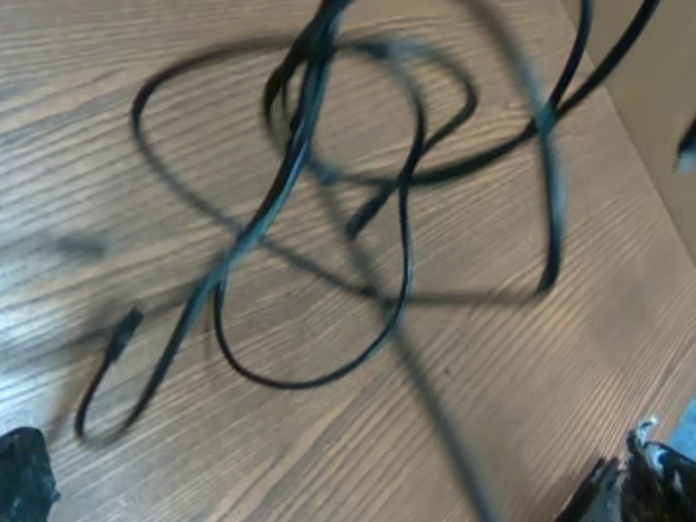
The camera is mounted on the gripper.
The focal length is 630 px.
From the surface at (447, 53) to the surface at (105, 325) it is 47.3 cm.
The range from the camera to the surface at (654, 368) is 74.7 cm.
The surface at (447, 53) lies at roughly 67.7 cm from the camera.
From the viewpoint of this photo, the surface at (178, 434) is 38.8 cm away.
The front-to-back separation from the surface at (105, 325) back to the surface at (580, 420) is 25.4 cm.
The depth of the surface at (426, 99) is 62.9 cm.
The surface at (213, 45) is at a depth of 48.7 cm.
